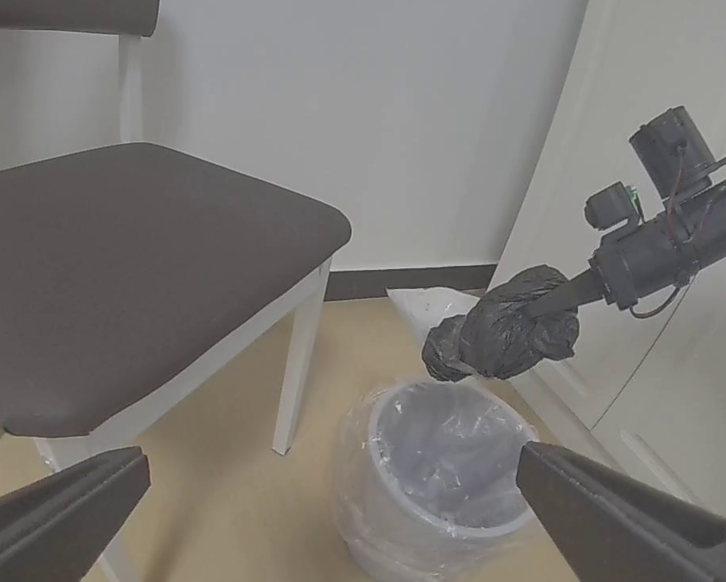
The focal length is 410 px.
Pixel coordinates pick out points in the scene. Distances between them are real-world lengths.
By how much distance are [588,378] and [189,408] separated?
75.4 centimetres

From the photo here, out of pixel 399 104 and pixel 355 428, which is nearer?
pixel 355 428

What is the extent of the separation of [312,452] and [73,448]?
20.49 inches

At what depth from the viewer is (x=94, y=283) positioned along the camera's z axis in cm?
25.3

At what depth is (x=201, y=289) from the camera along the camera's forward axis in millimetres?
284

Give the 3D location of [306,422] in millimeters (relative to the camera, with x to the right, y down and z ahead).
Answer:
(-101, 242, 742)

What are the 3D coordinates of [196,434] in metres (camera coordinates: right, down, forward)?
(-0.279, 0.249, 0.654)

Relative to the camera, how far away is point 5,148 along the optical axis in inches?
21.73

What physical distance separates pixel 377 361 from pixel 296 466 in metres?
0.34

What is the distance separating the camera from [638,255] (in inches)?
11.30

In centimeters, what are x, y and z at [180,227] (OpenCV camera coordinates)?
(-16.5, -5.6, 34.8)

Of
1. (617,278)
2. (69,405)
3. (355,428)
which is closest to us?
(69,405)

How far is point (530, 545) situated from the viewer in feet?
2.05

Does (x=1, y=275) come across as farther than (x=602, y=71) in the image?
No

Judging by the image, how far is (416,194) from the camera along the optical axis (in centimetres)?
100.8

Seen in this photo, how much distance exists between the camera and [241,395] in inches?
29.56

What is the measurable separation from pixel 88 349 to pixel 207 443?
503 mm

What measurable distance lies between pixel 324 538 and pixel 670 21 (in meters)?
0.99

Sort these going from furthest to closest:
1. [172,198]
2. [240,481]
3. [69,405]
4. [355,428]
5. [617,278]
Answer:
[240,481]
[355,428]
[172,198]
[617,278]
[69,405]

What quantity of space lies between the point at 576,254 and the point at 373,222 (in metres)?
0.47

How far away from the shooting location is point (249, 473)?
624mm

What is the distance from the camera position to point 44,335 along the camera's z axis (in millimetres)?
202

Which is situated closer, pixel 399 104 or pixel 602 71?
pixel 602 71
